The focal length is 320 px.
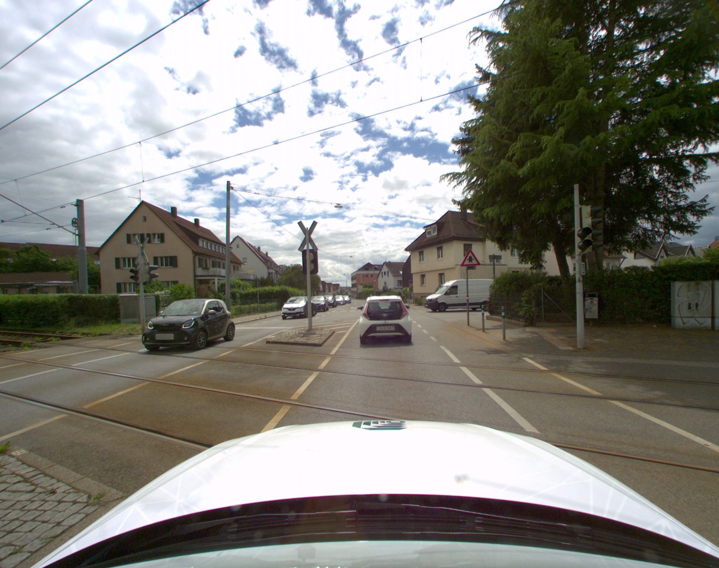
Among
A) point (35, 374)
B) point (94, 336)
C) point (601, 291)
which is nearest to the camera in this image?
point (35, 374)

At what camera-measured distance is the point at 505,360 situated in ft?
22.9

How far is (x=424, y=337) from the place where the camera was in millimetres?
10953

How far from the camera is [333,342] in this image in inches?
409

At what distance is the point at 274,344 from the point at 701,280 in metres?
13.0

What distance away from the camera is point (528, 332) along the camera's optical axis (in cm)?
1041

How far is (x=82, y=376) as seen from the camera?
6.91 meters

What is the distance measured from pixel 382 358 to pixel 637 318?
8.73 metres

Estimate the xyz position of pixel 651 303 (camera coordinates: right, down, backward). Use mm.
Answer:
(9332, 600, -9887)

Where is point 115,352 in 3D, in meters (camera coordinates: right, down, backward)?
(-7.29, 2.05, -10.04)

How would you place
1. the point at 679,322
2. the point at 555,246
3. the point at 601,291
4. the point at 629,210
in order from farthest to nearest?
the point at 555,246, the point at 629,210, the point at 601,291, the point at 679,322

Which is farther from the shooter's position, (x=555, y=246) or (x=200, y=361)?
(x=555, y=246)

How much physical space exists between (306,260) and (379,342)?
4.90 metres

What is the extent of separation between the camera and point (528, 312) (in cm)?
1150

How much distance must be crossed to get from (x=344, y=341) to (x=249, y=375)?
453cm

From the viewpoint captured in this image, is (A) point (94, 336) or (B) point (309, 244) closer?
(B) point (309, 244)

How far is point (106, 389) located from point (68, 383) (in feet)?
3.86

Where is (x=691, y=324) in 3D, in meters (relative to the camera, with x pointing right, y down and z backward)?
(9.70, 1.16, -8.95)

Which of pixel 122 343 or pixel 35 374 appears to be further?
pixel 122 343

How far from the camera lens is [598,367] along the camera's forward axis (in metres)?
6.09

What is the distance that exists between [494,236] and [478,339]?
597 cm

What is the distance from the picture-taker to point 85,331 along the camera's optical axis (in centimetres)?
1639

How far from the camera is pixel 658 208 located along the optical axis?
10172 millimetres
